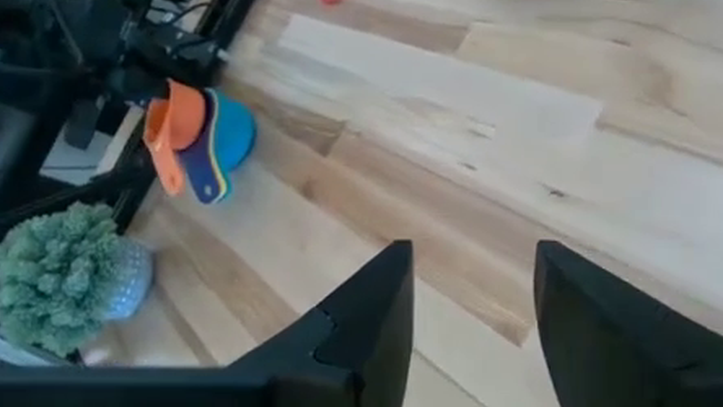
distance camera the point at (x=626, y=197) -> 12.6 inches
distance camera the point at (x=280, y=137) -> 22.9 inches
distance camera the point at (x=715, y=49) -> 12.1 inches
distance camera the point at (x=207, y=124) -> 22.7 inches
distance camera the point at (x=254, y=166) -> 23.4 inches
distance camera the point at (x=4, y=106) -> 42.5 inches
